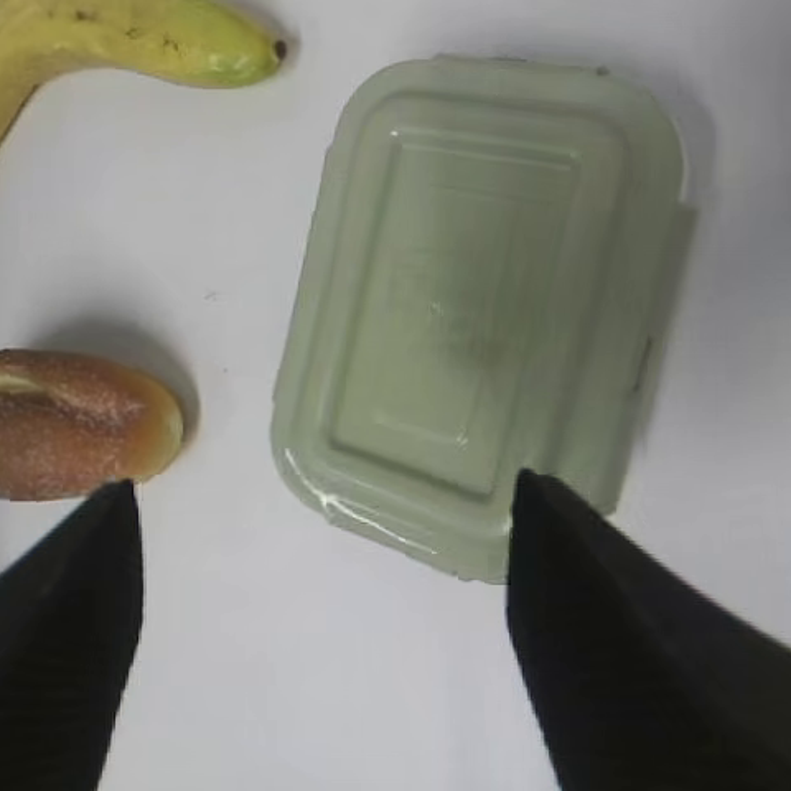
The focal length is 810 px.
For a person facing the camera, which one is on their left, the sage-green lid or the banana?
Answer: The sage-green lid.
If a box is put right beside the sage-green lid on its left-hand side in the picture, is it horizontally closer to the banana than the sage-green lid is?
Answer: Yes.
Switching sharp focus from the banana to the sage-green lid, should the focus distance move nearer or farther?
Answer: Nearer.
